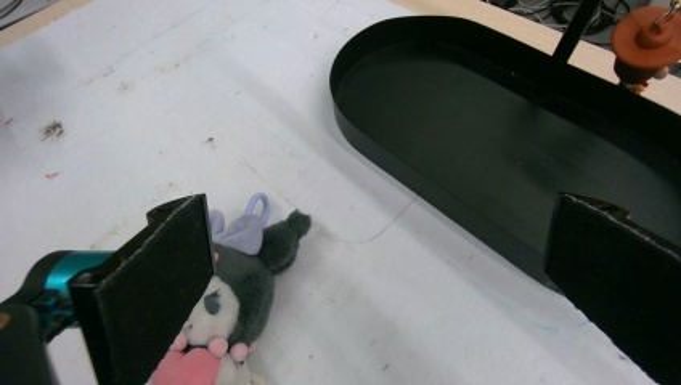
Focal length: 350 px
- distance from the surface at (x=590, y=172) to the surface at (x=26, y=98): 20 in
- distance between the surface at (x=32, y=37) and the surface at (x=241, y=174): 14 in
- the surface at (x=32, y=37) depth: 16 in
